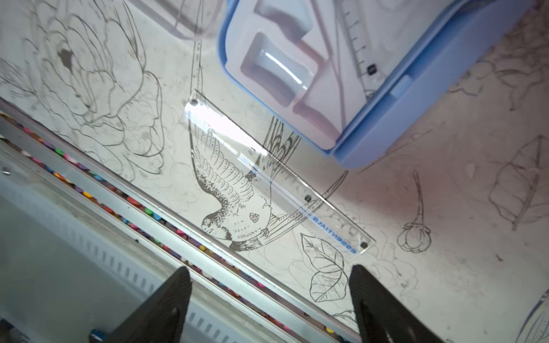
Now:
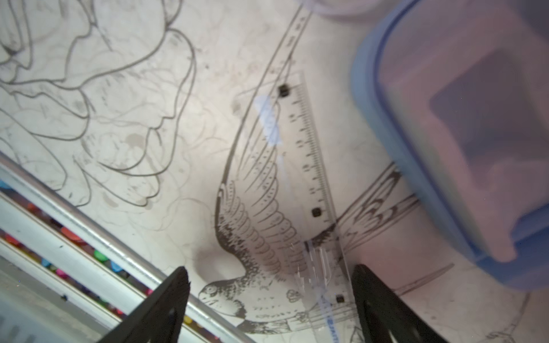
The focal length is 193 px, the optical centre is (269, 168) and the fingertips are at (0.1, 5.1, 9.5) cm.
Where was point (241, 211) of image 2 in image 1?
[206, 164]
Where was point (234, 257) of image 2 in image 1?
[212, 196]
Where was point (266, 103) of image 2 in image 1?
[197, 94]
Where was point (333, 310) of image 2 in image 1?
[282, 222]
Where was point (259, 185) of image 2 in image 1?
[209, 144]
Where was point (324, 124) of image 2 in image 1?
[229, 97]
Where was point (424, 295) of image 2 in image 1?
[339, 200]
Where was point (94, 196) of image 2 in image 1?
[136, 173]
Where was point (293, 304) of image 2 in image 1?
[256, 223]
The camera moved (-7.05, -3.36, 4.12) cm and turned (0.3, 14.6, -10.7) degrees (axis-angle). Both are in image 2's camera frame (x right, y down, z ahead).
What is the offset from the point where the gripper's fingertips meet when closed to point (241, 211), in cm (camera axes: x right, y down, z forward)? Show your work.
Same point in image 1: (206, 164)
Lens distortion: small
Without the rotation = (206, 164) rotated by (-0.3, -14.6, 10.7) degrees = (148, 146)
Shift in x = 148 - 241 = -93 px
Pixels from centre = 148 - 269 = -121 px
Depth = (focal length * move right - pixels from centre * move ahead) / shift = (193 * (-7.05) - (-121) * 4.12) / (-93) = (-1360.65 - (-498.52)) / (-93) = -862.13 / (-93) = 9.3 cm
Right of the camera ≈ -1.4 cm
Down from the camera ≈ 1.9 cm
Offset = (right, down, depth) - fingertips = (-1.4, 1.9, 9.3) - (0.1, 5.1, 9.5) = (-1.5, -3.2, -0.2) cm
Between the fingers? no
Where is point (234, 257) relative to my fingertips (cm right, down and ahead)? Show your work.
Same point in image 1: (212, 196)
Lens distortion: small
Without the rotation = (212, 196) rotated by (-0.3, -14.6, 10.7) degrees = (148, 183)
Shift in x = 148 - 234 = -86 px
Pixels from centre = 148 - 269 = -121 px
Depth = (focal length * move right - pixels from centre * move ahead) / shift = (193 * (-7.05) - (-121) * 4.12) / (-86) = (-1360.65 - (-498.52)) / (-86) = -862.13 / (-86) = 10.0 cm
Right of the camera ≈ -1.8 cm
Down from the camera ≈ 4.3 cm
Offset = (right, down, depth) - fingertips = (-1.8, 4.3, 10.0) - (0.1, 5.1, 9.5) = (-1.9, -0.8, 0.5) cm
Between the fingers? maybe
